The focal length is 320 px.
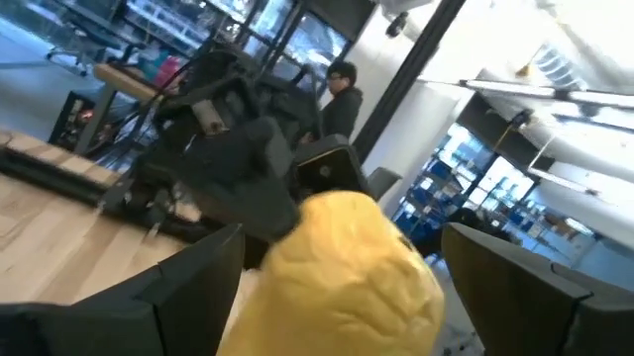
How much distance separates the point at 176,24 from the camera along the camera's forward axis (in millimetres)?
3977

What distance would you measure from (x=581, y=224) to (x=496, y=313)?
5.582m

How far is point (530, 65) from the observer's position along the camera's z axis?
9.293 feet

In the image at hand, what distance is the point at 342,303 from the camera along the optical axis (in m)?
0.107

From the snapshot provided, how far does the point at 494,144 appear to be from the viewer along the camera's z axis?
443.6 centimetres

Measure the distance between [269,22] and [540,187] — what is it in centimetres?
433.5

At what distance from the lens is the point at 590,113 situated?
10.134 feet

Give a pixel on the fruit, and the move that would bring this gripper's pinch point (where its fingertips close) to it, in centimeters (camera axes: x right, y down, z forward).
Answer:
(346, 277), offset (-0.1, 1.4, -0.1)

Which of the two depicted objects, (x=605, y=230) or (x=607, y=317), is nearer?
(x=607, y=317)

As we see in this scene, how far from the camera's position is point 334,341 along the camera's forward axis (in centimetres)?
10.6

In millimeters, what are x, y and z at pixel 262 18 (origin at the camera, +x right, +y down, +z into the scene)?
(-709, -2031, 3969)

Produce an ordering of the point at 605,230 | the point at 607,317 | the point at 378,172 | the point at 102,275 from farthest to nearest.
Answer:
the point at 605,230 → the point at 378,172 → the point at 102,275 → the point at 607,317

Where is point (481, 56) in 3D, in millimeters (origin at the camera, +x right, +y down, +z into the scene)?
(1667, -1275, 3257)

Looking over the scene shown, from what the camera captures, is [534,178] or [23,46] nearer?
[23,46]

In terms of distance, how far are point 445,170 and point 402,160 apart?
69.9cm

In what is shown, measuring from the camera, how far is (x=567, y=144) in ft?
13.555

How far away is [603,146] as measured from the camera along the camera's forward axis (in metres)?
3.661

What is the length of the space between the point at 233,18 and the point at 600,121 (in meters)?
4.158
